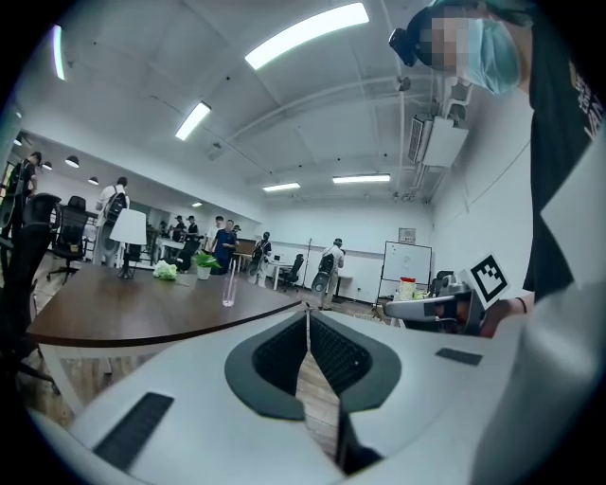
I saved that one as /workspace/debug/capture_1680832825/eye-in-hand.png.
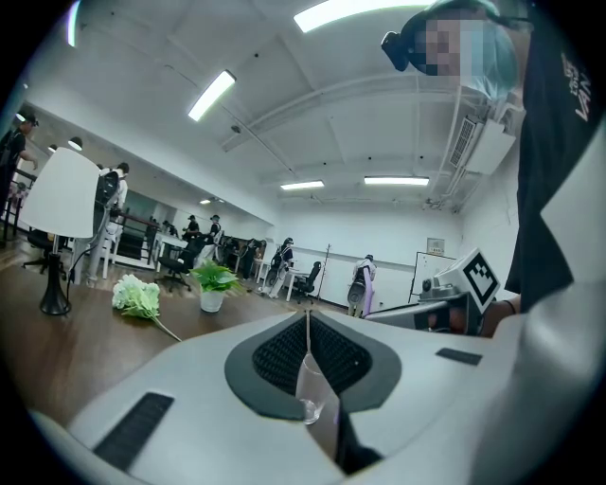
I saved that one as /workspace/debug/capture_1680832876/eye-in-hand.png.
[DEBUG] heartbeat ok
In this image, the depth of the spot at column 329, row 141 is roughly two hundred fifty-nine centimetres.
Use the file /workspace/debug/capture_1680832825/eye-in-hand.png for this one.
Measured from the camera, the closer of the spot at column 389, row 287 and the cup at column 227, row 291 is the cup at column 227, row 291.
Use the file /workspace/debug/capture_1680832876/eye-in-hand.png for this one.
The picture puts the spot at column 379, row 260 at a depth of three hundred forty centimetres.
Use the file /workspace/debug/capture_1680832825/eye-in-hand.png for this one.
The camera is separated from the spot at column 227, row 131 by two hundred sixty-five centimetres.
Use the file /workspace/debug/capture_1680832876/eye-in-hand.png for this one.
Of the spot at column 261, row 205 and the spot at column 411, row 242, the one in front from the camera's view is the spot at column 411, row 242.
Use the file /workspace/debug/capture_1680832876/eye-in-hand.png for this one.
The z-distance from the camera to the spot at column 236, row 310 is fifty-nine centimetres.
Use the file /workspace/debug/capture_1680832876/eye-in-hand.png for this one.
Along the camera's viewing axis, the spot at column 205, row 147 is two hundred eighty-one centimetres out.
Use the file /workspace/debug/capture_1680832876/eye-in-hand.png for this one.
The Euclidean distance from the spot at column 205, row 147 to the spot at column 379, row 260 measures five hundred thirty centimetres.
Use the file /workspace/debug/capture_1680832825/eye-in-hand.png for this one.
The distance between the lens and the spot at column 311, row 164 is three hundred fifty centimetres.
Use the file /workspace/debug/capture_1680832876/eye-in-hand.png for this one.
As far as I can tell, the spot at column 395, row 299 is three hundred eight centimetres from the camera.
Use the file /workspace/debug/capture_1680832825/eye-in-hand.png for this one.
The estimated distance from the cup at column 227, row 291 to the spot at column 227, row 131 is three hundred eighty-one centimetres.
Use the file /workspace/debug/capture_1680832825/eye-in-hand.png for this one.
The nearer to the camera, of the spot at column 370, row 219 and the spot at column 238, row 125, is the spot at column 238, row 125.
